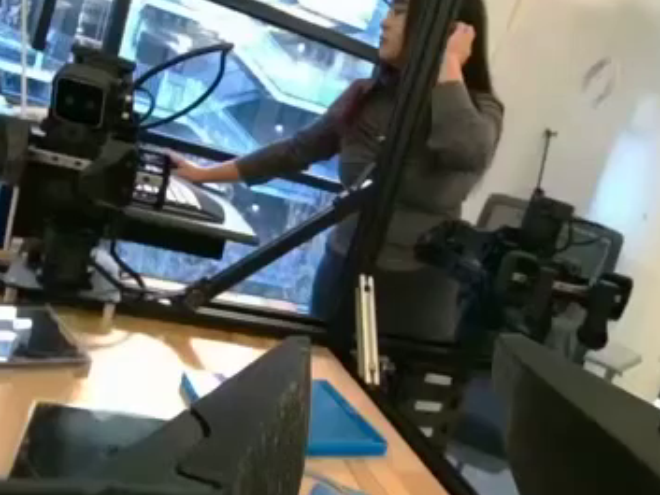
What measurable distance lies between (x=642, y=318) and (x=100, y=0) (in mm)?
3574

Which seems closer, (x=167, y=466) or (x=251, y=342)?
(x=167, y=466)

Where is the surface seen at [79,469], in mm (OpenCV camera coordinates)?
(-174, 154, 415)

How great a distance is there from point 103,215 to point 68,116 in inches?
6.34

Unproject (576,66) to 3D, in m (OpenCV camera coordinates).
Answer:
(1.403, -1.031, 3.433)

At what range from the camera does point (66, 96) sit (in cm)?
55.8

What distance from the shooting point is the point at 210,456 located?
63 millimetres

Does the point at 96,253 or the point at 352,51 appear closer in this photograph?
the point at 96,253

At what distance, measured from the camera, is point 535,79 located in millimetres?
3426

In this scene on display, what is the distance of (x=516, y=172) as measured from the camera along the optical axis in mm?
3539

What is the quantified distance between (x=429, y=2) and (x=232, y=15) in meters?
2.852

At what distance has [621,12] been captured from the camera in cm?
340.3

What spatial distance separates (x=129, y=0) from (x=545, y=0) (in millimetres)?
2246

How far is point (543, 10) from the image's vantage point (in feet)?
10.971

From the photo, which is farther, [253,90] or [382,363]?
[253,90]

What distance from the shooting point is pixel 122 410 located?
51.6 cm

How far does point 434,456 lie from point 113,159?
0.416 metres

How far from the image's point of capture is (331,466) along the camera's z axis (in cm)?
53.3

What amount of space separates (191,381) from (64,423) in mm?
160

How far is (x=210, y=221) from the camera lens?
1.132 meters

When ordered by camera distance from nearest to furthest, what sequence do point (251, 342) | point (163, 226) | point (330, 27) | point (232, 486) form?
point (232, 486) < point (251, 342) < point (163, 226) < point (330, 27)

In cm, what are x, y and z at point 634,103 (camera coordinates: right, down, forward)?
(175.5, -82.9, 347.0)

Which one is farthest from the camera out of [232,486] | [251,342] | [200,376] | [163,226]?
[163,226]
